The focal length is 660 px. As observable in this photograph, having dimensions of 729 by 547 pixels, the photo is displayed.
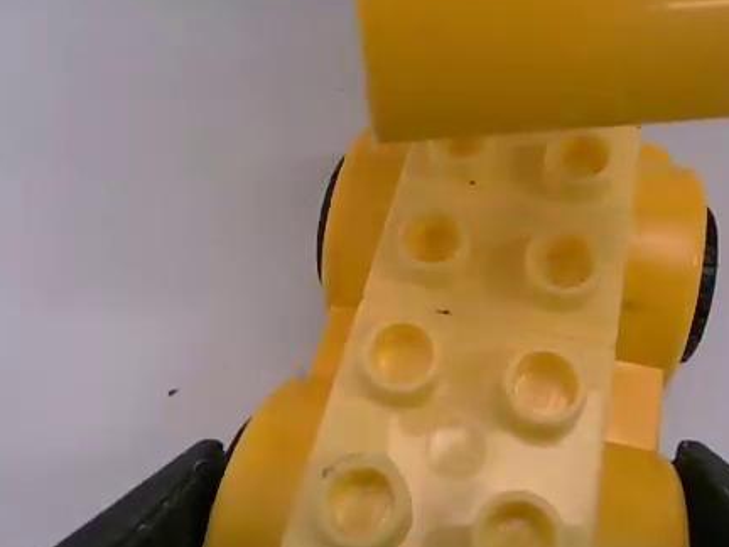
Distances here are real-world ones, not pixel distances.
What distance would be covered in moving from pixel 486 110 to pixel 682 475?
0.059 meters

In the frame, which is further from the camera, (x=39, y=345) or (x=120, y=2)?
(x=120, y=2)

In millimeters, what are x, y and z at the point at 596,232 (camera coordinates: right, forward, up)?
(26, 73, 5)

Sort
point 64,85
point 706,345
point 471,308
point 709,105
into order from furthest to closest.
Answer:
point 64,85 > point 706,345 > point 471,308 > point 709,105

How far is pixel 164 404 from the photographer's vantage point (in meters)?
0.122

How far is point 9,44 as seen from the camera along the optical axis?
173 millimetres

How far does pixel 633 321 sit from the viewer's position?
83mm

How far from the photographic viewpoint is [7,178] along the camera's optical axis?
152mm

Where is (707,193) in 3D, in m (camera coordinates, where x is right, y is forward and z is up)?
(0.069, 0.126, 0.016)

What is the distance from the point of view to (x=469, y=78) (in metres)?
0.048

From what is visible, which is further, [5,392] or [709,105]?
[5,392]

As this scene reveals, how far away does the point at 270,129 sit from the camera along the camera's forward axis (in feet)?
0.488

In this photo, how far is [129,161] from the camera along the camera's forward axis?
15.0cm

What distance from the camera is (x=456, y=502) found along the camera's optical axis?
63 millimetres

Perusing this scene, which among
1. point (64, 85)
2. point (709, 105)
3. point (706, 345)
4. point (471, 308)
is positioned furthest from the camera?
point (64, 85)

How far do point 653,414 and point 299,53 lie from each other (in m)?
0.118

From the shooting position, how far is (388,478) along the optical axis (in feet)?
0.206

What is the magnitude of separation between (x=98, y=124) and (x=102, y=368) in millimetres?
60

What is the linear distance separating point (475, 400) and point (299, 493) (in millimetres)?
19

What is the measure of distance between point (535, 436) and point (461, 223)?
0.082 ft

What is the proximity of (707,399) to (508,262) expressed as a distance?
0.197ft

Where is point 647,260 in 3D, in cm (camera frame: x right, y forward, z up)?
(3.6, 8.1, 0.2)

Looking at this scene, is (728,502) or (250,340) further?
(250,340)
